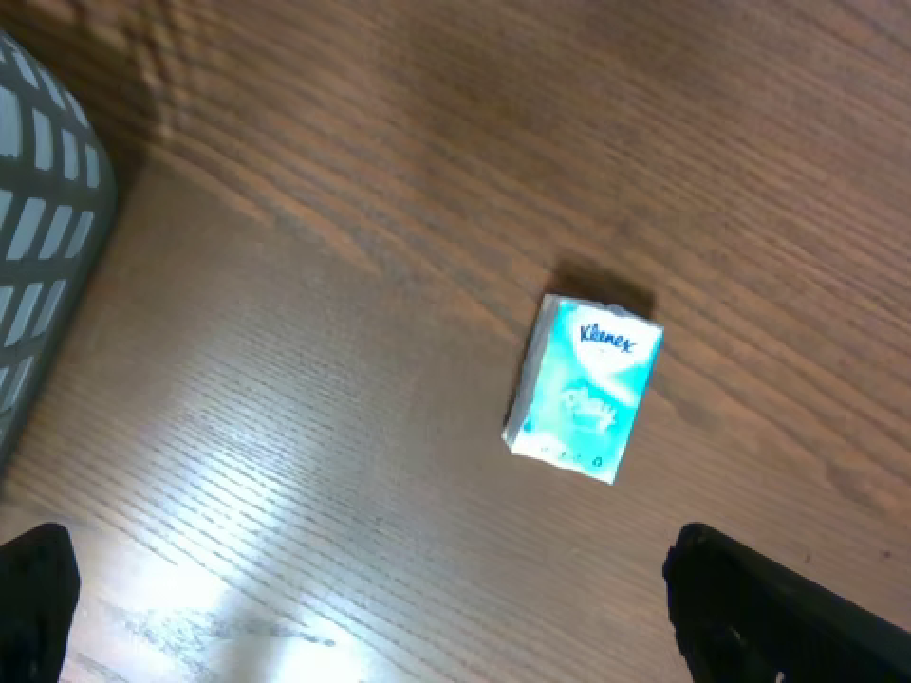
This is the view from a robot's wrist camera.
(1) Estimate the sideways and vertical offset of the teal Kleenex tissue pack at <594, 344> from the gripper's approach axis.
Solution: Right by 10.1 cm, then down by 4.8 cm
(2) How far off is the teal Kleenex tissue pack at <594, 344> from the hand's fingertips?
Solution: About 20.7 cm
